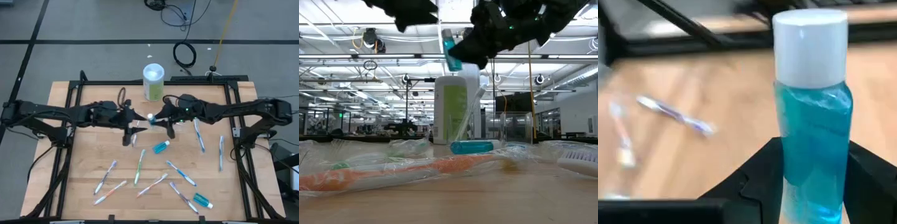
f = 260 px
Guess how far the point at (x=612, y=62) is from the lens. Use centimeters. About 61.1 cm.
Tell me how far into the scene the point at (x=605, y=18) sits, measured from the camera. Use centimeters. About 56.4 cm.
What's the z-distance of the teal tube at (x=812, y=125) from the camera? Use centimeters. About 7.9 cm.
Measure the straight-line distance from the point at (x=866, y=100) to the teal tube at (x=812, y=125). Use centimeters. About 34.6 cm.
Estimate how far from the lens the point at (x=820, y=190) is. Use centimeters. About 8.7 cm.
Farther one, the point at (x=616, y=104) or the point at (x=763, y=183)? The point at (x=616, y=104).
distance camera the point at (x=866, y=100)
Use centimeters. About 38.2 cm.
